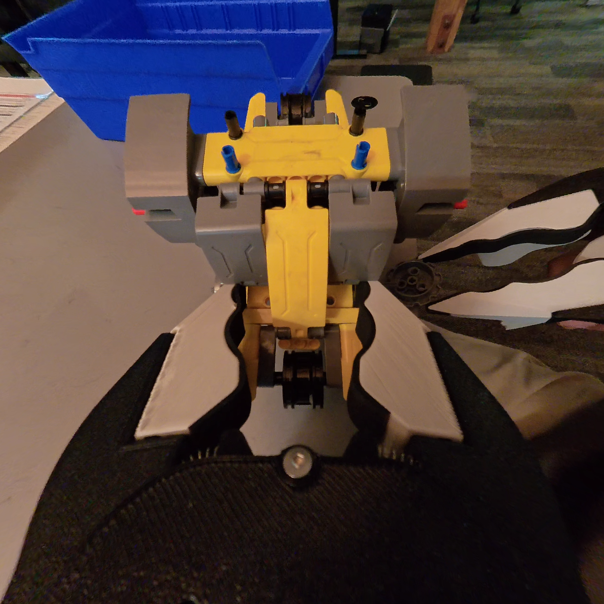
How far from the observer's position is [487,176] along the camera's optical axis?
1295 millimetres

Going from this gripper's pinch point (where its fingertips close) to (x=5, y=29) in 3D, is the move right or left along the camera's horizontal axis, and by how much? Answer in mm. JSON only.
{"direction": "left", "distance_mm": 1466}

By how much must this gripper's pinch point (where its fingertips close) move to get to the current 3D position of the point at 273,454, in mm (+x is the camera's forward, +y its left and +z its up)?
(4, 17, -109)

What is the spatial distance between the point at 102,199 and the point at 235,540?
359mm

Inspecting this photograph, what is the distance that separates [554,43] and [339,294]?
327.6 cm

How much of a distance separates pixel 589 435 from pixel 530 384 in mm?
61

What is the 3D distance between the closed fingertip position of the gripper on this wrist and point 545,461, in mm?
272

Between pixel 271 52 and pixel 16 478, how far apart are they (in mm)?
527

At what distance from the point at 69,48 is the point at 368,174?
1.148ft

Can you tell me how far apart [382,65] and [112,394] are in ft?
8.747

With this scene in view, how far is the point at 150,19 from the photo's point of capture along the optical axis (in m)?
0.370

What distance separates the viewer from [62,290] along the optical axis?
229 mm

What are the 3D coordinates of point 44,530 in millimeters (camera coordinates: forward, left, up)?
(46, 46, -41)

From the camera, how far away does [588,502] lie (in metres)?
0.179

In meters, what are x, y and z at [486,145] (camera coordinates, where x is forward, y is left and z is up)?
(1.411, -1.026, 0.870)

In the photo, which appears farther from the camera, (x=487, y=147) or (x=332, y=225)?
(x=487, y=147)

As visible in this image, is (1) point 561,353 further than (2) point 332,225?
Yes

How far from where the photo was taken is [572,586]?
0.041 meters

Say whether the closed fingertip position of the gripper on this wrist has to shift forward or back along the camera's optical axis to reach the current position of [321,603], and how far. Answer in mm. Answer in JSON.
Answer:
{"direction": "back", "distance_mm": 116}

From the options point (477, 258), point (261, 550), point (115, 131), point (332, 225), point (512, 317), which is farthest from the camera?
point (477, 258)

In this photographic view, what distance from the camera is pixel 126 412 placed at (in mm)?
65

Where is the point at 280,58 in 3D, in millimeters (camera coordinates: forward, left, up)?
(364, 31, 349)

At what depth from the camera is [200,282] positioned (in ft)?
0.732

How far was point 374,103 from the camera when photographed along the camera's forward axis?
337 mm

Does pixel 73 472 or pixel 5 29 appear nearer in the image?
pixel 73 472

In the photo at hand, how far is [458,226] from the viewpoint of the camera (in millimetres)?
1147

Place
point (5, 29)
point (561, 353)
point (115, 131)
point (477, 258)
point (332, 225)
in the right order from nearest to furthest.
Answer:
1. point (332, 225)
2. point (115, 131)
3. point (561, 353)
4. point (477, 258)
5. point (5, 29)
